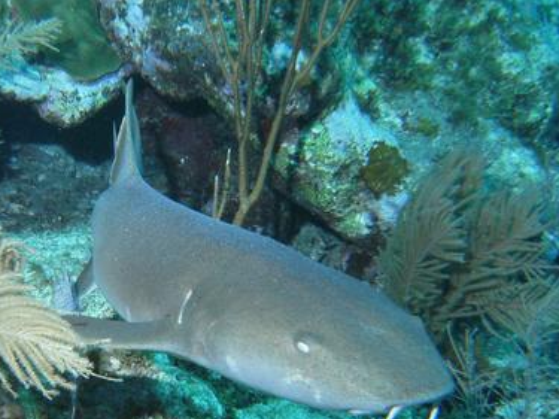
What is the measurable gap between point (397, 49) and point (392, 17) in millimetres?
426

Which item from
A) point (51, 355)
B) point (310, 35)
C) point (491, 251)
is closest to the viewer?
point (51, 355)

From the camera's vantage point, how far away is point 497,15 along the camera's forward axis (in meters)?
7.27

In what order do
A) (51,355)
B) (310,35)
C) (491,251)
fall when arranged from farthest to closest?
(310,35), (491,251), (51,355)

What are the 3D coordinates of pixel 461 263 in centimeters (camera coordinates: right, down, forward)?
(166, 51, 474)

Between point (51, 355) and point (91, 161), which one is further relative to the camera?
point (91, 161)

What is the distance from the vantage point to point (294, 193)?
5.27 meters

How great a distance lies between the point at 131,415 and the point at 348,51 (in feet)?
15.2

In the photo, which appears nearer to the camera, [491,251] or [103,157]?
[491,251]

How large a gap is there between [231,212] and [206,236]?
3.14 m

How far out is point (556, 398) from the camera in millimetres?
4884

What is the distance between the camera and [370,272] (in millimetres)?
5358

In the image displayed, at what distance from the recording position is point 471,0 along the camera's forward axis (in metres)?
7.22

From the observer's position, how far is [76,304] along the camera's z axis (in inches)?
119

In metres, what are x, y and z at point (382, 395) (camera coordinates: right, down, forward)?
(0.37, 0.69, 1.81)

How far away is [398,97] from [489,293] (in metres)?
2.87

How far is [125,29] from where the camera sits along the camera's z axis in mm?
5778

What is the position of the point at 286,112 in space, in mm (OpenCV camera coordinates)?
(57, -970, 5025)

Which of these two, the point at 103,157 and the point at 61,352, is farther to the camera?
the point at 103,157

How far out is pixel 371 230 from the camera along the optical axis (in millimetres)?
5128

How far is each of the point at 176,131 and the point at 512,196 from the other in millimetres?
4040

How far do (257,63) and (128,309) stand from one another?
8.73ft

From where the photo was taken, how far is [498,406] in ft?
15.3
